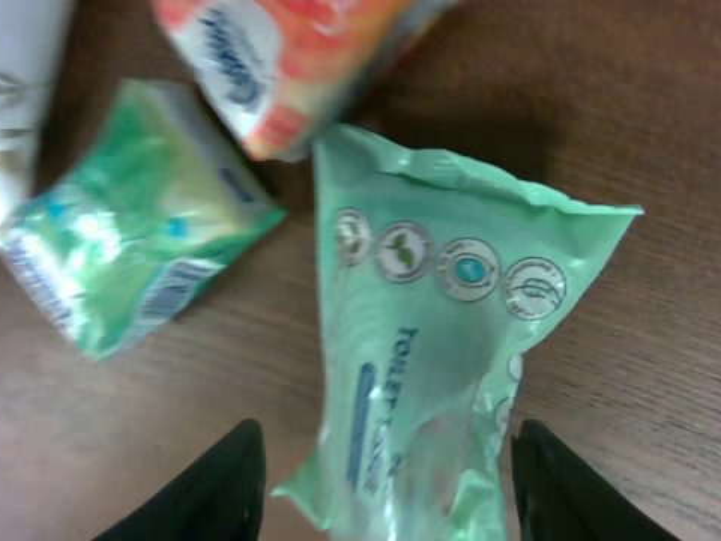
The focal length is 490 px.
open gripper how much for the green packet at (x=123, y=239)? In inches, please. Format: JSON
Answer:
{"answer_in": 1.9}
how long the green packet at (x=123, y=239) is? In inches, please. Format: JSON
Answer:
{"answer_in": 2.8}
